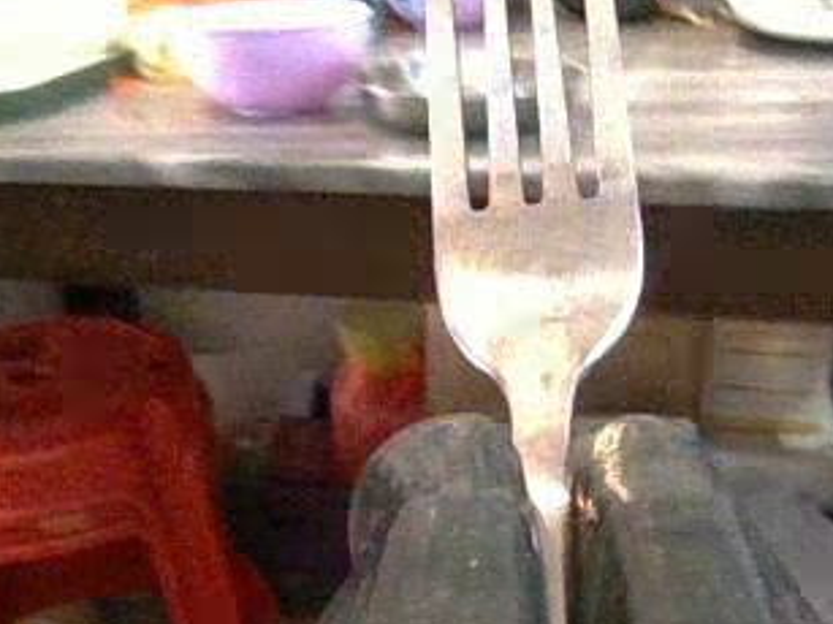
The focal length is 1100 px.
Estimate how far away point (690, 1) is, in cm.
112.4
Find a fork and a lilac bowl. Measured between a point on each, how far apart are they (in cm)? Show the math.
Fork: pixel (535, 275), depth ≈ 11.5 cm
Lilac bowl: pixel (275, 58), depth ≈ 71.3 cm
Difference across the image ≈ 26.9 cm
Depth difference = 71.3 − 11.5 = 59.8 cm
Straight-line distance = √(difference across the image² + depth difference²) = √(26.9² + 59.8²) = 65.6 cm
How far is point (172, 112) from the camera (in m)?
0.770
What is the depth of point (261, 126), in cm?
72.7
